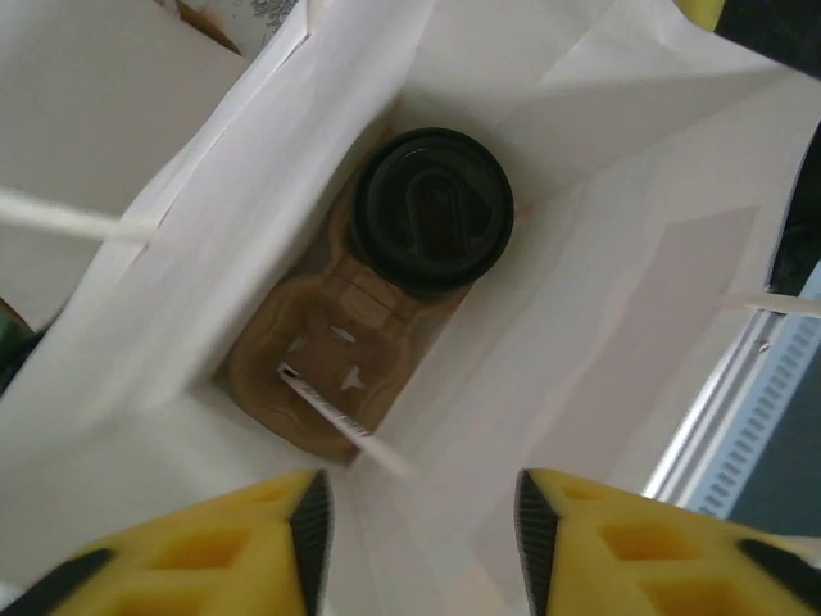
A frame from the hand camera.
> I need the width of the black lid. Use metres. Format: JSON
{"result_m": 0.085}
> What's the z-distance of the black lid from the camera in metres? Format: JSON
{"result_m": 0.259}
